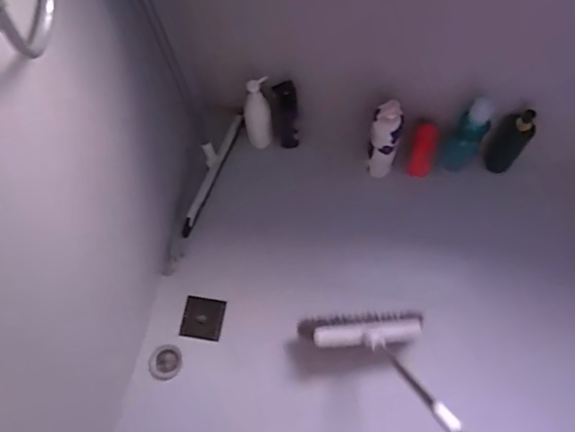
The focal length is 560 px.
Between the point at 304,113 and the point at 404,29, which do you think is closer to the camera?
the point at 304,113

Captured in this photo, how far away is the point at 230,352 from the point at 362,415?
0.363 metres

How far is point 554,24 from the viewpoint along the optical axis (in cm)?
153.1

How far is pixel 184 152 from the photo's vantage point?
1356 millimetres

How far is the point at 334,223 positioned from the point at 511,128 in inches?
20.62

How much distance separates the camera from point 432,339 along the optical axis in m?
1.564

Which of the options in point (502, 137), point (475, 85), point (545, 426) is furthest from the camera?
point (475, 85)

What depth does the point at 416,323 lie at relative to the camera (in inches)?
47.53

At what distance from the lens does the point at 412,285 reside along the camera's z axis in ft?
5.162

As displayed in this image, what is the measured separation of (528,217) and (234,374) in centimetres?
84.5

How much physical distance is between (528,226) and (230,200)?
30.46 inches

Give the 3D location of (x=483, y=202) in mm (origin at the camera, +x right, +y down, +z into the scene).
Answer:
(517, -36, 1478)

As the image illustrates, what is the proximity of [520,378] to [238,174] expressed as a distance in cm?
93.2

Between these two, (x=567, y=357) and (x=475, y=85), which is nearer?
(x=567, y=357)

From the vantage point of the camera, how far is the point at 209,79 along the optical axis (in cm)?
160.7

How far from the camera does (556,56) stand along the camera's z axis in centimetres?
156.2

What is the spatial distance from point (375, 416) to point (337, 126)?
77.5cm

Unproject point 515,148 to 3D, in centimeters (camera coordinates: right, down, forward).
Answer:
(54.5, -16.1, 133.9)

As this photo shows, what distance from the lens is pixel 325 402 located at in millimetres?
1400

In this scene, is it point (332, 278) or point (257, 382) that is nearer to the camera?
point (257, 382)

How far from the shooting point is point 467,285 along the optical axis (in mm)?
1538

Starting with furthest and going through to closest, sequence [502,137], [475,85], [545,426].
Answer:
[475,85], [545,426], [502,137]

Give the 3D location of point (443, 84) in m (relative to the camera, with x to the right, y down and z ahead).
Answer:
(0.514, -0.435, 1.852)
